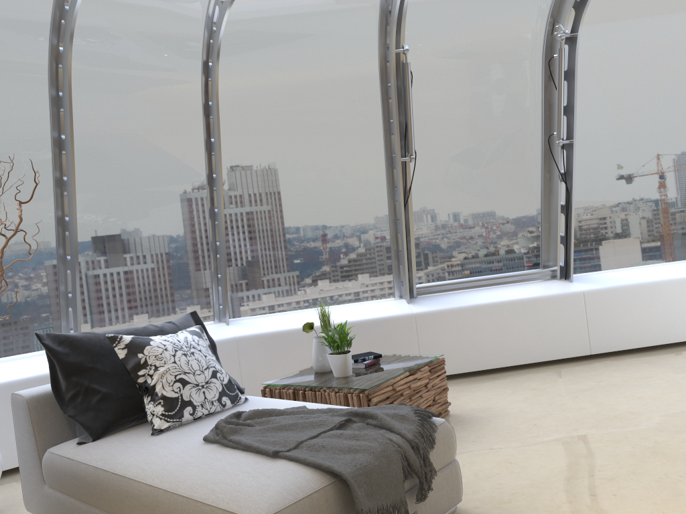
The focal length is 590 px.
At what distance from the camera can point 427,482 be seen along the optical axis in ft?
7.90

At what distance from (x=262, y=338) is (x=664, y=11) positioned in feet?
14.7

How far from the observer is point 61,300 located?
458cm

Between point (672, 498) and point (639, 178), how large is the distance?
151 inches

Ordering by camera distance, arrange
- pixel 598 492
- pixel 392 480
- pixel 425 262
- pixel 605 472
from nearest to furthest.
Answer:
1. pixel 392 480
2. pixel 598 492
3. pixel 605 472
4. pixel 425 262

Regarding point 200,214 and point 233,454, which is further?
point 200,214

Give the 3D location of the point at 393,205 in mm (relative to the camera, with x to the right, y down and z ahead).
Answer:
(458, -470, 5374)

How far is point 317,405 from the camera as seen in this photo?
3103 mm

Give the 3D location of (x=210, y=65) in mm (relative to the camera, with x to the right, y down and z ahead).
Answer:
(-1071, -1541, 4786)

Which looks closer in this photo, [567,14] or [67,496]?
[67,496]

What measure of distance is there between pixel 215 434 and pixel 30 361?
241cm

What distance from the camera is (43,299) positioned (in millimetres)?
4521

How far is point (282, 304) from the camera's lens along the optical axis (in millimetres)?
5551

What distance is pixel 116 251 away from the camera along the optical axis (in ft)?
15.7

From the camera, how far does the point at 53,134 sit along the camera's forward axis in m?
4.29

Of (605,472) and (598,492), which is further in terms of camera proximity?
(605,472)

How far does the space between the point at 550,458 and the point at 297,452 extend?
1561 mm

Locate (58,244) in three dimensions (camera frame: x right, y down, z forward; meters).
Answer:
(-2.14, -0.09, 4.48)

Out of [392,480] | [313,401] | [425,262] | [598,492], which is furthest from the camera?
[425,262]

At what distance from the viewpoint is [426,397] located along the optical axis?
391 cm

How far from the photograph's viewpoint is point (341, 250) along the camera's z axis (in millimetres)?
5477

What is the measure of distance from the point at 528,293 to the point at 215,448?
3601mm

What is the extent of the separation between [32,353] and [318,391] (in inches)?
94.4
